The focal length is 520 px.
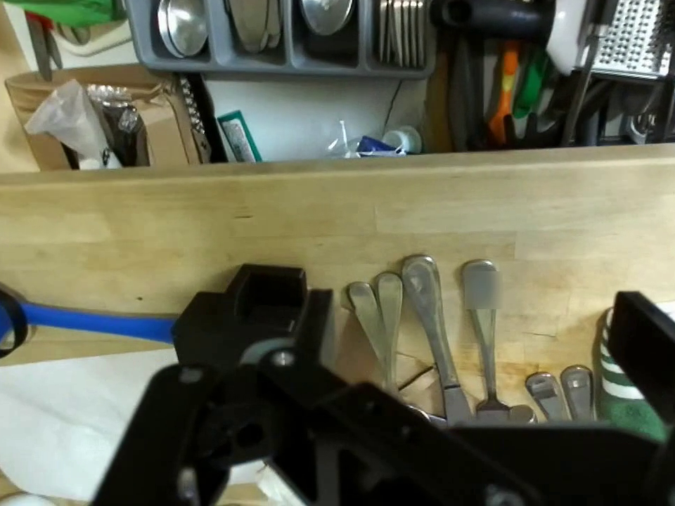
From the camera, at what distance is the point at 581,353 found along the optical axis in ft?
1.213

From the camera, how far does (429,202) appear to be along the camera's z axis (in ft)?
1.055

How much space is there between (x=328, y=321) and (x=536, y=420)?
33.6 cm

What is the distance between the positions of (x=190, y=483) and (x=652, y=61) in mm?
414

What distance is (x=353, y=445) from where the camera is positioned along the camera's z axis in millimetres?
86

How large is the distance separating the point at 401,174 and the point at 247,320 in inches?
5.48

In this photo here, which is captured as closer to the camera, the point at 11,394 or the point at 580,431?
the point at 580,431

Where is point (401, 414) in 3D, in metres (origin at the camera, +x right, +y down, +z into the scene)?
(0.011, 0.028, 0.089)

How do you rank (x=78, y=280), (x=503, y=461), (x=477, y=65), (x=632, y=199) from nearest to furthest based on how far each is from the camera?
(x=503, y=461), (x=632, y=199), (x=78, y=280), (x=477, y=65)

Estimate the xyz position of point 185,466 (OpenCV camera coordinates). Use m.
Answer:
(-0.024, 0.035, 0.085)

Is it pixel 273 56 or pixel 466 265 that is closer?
pixel 466 265

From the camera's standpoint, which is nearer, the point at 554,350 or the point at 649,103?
the point at 554,350

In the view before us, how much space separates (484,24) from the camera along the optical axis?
0.368 m

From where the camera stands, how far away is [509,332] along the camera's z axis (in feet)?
1.210

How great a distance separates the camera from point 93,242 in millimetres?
377

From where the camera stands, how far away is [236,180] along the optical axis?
333 millimetres

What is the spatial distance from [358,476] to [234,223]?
269 millimetres

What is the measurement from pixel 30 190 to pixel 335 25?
0.254 m

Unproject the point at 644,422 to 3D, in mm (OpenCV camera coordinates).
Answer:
(230, 127, 371)

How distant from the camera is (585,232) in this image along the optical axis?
12.50 inches

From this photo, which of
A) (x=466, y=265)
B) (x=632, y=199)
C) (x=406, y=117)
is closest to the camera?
(x=632, y=199)

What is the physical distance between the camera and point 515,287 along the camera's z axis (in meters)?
0.347

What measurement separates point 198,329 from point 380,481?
11.25 inches
